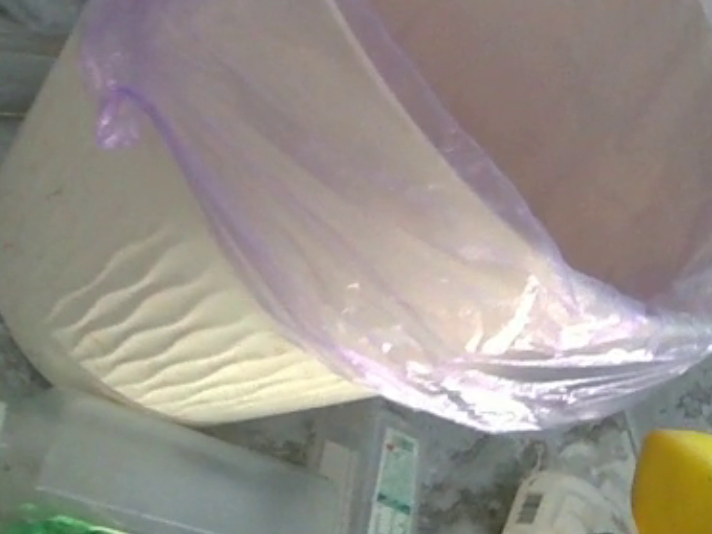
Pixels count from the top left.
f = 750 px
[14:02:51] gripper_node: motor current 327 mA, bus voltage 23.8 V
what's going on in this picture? a cream-coloured bin with a wavy raised pattern is lined with a thin purple plastic bag, with some clear plastic items and a bit of something yellow near the bottom of the view.
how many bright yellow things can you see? there's just one, at the bottom right.
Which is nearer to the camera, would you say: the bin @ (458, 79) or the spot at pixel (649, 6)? spot at pixel (649, 6)
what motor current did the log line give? it gave a motor current of 327 mA.
